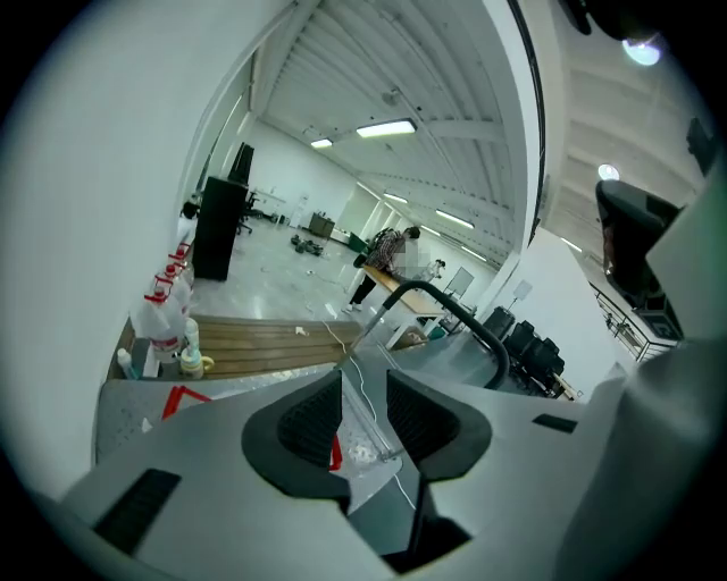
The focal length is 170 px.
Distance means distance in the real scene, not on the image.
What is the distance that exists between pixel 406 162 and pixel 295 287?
10.779 feet

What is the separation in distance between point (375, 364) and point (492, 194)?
3.395m

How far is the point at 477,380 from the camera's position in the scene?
187.2 cm

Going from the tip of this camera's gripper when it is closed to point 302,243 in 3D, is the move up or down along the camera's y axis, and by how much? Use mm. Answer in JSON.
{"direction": "up", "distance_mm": 1062}

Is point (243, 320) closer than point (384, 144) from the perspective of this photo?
Yes

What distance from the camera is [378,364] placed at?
664 mm

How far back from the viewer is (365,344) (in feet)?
2.401

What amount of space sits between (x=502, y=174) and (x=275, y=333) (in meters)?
3.357

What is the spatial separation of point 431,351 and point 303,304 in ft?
5.652

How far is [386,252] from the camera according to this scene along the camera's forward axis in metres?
2.266

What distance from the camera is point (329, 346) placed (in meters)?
1.473

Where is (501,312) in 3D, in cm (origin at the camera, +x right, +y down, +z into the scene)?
(319.5, 53.4, 321.6)

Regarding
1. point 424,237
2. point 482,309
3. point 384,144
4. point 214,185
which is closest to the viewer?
point 214,185

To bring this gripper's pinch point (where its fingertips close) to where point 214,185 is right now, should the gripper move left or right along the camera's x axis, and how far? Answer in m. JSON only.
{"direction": "left", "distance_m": 1.301}

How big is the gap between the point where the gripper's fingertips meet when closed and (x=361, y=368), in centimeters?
127.3

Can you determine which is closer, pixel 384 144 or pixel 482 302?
pixel 384 144

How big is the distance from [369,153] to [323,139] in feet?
4.057

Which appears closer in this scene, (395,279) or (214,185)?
(214,185)

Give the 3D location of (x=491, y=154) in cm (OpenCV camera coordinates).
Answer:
(166.4, -170.8, 151.8)

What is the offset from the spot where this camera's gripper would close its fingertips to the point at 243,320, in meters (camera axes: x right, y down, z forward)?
(-0.988, 0.213, 1.163)

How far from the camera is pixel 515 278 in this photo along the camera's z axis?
3.423 metres

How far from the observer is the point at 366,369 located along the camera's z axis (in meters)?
1.263

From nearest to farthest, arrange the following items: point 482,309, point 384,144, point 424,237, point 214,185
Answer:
point 214,185 < point 384,144 < point 482,309 < point 424,237

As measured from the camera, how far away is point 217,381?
0.504 meters

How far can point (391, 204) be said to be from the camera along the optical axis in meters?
5.495

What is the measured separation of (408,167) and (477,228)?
263.9cm

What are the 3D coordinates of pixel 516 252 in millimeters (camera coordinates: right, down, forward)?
(3863, -909, 3331)
